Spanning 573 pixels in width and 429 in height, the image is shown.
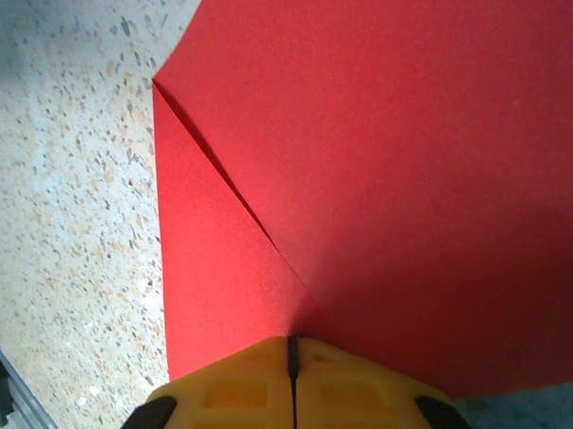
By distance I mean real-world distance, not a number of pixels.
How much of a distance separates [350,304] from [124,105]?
0.289ft

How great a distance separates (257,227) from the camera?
0.299ft

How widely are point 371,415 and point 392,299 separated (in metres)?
0.023

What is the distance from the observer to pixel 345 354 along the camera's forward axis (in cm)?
7.8

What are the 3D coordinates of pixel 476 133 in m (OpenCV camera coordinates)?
(0.030, -0.013, 0.058)

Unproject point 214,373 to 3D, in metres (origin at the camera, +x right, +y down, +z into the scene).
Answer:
(-0.014, 0.031, 0.071)

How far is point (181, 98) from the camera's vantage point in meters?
0.096

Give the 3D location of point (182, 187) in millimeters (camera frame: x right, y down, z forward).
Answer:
(-29, -8, 104)

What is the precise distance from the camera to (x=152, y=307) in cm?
13.2

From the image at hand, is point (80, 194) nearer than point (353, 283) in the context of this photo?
No

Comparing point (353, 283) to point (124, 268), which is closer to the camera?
point (353, 283)

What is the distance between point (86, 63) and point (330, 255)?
0.101m

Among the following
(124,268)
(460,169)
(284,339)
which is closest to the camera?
(460,169)

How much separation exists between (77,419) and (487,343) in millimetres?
242

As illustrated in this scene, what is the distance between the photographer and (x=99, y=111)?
0.122 metres

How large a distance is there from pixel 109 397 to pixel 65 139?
123mm

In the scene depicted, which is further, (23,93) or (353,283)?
(23,93)

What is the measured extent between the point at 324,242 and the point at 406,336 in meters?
0.025

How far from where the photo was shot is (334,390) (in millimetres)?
69

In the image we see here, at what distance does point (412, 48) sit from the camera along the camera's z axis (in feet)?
0.199

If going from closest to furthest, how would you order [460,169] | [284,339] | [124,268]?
[460,169] → [284,339] → [124,268]

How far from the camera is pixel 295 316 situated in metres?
0.091

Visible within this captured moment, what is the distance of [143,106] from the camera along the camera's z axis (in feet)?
0.353
